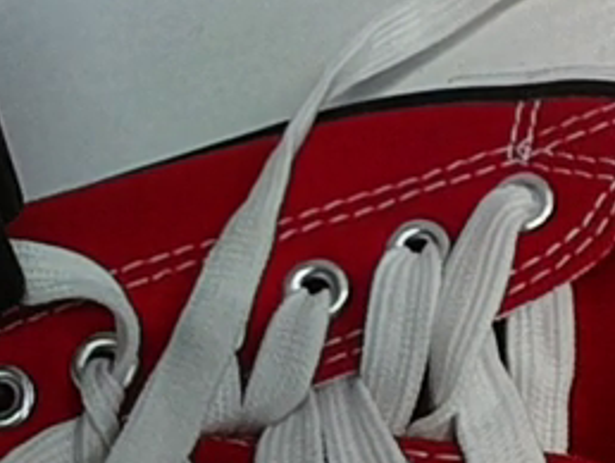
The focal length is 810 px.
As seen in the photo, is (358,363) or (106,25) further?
(106,25)

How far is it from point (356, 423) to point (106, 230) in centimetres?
5.0

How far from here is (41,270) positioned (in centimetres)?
11.4

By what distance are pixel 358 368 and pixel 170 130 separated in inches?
3.29

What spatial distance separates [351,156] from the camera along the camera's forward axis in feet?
0.421

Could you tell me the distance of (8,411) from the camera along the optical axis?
110 millimetres

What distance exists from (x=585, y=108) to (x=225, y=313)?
62mm

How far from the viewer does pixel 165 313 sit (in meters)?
0.115

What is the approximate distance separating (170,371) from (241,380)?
0.039 ft

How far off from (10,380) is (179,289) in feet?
0.093

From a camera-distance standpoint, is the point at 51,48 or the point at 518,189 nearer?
the point at 518,189

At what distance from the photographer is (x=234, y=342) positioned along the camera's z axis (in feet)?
0.369

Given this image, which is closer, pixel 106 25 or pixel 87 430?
pixel 87 430

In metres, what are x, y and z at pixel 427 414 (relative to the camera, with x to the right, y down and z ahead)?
(0.017, 0.025, 0.109)

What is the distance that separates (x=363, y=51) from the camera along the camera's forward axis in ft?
0.533

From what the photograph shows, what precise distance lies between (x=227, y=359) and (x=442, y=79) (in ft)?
0.254

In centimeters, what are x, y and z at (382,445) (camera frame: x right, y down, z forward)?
(1.0, 2.8, 10.5)

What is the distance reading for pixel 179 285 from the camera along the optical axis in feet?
0.384

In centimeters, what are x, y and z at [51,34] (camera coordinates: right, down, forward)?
(-6.2, -4.8, 18.6)

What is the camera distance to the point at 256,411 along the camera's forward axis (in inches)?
4.39

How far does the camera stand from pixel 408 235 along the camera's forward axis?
0.119m
